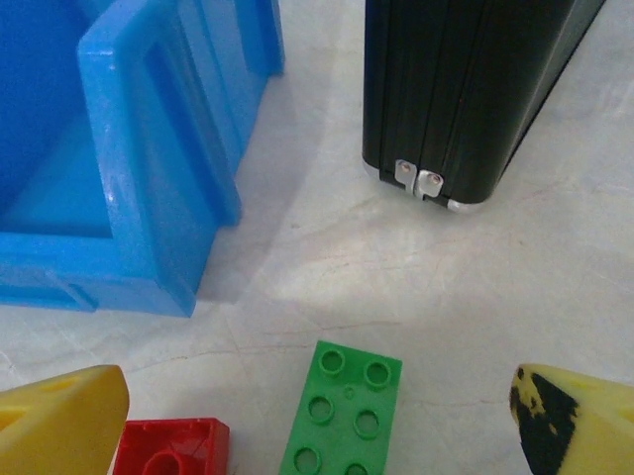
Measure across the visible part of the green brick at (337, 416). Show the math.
Real size ≈ 3.1 cm
Edge pixels: (298, 406), (390, 430)
Size in pixels = √((390 − 298)² + (430 − 406)²) = 95 px
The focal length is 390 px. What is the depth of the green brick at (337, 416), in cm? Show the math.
Depth = focal length × real size / size in pixels = 390 × 3.1 / 95 = 12.7 cm
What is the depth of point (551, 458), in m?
0.08
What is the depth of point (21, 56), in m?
0.23
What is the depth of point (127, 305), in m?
0.15
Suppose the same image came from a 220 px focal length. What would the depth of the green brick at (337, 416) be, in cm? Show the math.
Depth = focal length × real size / size in pixels = 220 × 3.1 / 95 = 7.2 cm
